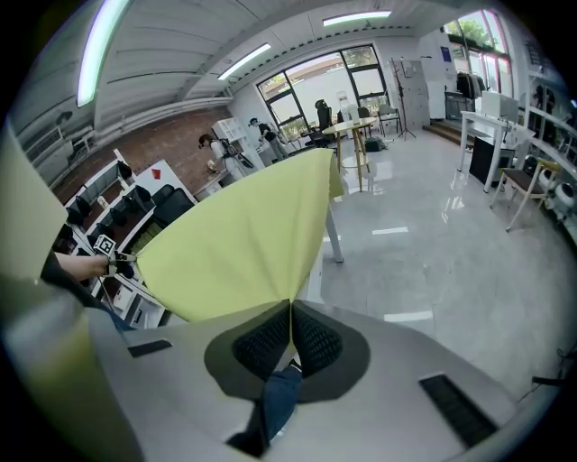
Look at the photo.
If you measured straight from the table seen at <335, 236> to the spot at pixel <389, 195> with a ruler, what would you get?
0.89 m.
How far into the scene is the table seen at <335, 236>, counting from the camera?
0.88 m.
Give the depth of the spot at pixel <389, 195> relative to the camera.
1.22 m.
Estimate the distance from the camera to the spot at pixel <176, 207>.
1.44 m.
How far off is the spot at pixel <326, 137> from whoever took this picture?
2.26 m.
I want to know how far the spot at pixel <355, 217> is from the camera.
1.22 m.
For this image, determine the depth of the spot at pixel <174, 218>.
1.40 m.
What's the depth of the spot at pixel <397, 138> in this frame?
2.19 m.
